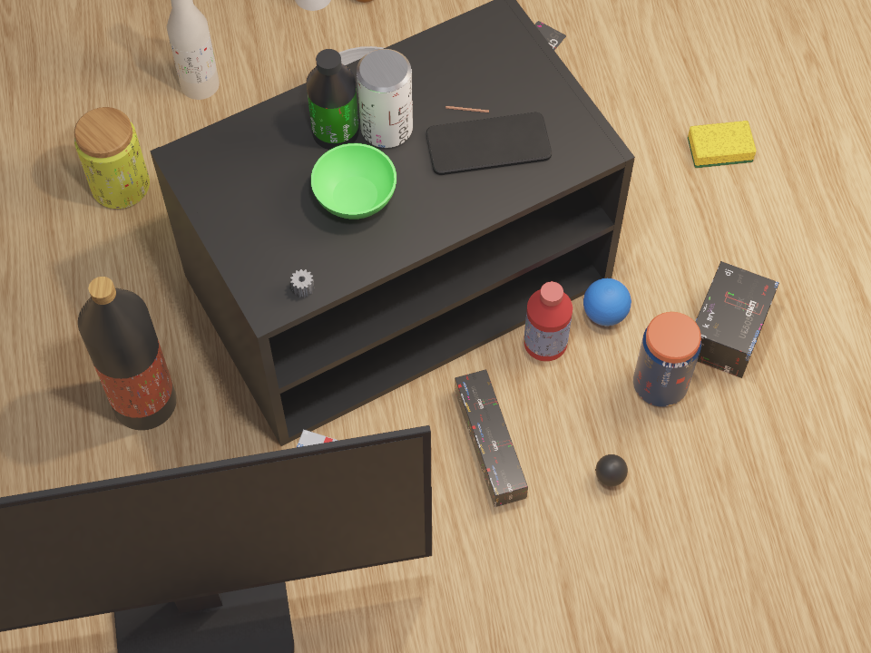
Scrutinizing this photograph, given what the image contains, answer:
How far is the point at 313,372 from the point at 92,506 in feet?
1.40

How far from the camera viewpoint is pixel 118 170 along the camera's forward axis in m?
2.19

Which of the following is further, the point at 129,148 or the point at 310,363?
the point at 129,148

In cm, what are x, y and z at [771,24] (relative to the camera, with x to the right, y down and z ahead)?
(53.0, -47.6, 243.7)

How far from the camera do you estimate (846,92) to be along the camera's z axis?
2.37 metres

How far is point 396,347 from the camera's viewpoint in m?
2.15

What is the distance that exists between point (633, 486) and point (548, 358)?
217mm

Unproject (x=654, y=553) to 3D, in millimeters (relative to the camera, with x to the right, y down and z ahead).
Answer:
(286, 296, 2014)

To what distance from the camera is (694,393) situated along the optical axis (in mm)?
2126

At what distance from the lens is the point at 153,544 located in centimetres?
172.9

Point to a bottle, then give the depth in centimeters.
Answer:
(332, 101), 185.9 centimeters

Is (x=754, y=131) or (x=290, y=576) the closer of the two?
(x=290, y=576)

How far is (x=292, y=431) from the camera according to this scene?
6.842ft

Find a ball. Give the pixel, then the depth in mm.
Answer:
[607,302], 2124 mm

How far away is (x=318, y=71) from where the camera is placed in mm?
1848

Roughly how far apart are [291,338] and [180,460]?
0.811 feet

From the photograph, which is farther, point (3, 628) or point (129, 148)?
point (129, 148)

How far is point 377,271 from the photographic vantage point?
6.108 feet

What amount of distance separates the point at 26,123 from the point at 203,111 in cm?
26.8
